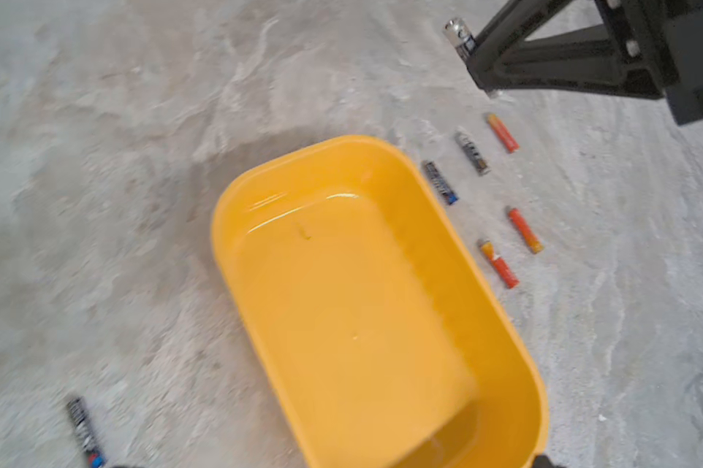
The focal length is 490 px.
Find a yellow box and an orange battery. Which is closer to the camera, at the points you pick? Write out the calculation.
Yellow box: at (392, 353), depth ≈ 36.9 cm
Orange battery: at (509, 279), depth ≈ 42.1 cm
Compare the depths: 36.9 < 42.1
Closer to the camera: yellow box
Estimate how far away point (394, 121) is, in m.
0.459
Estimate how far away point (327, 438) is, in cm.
33.3
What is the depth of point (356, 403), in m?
0.347
